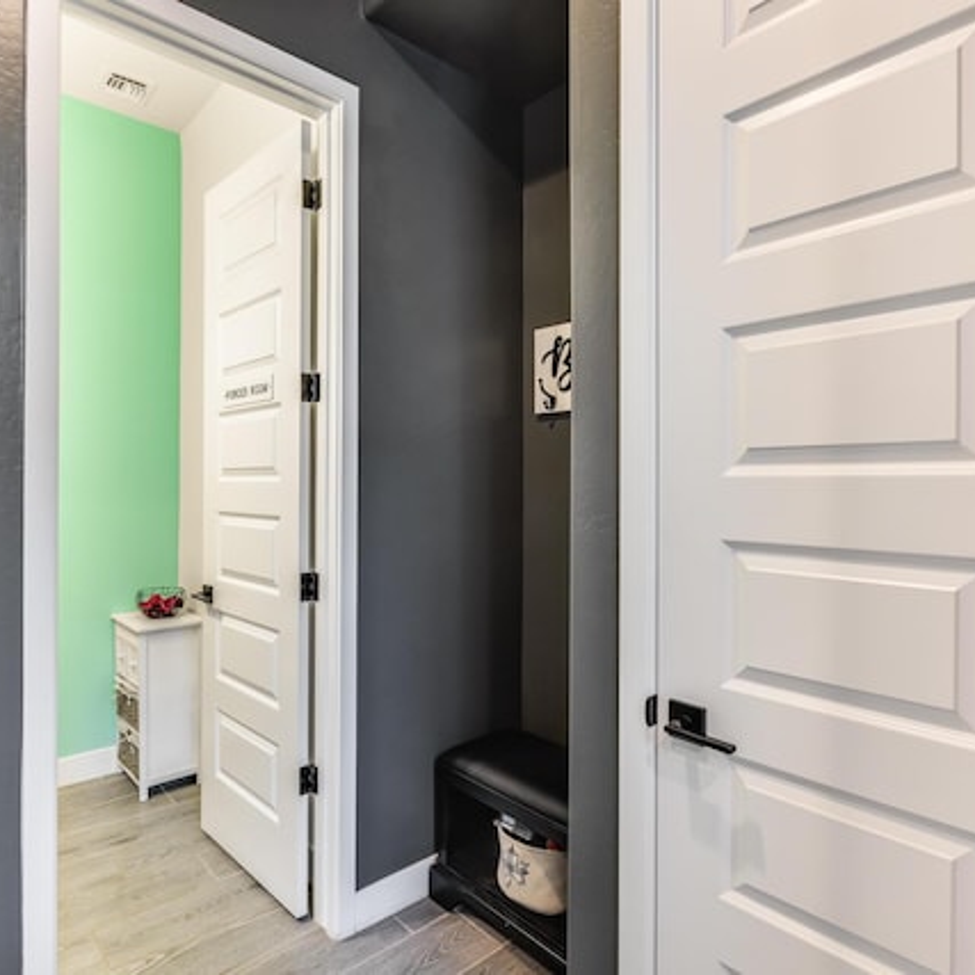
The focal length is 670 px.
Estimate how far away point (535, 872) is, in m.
1.882
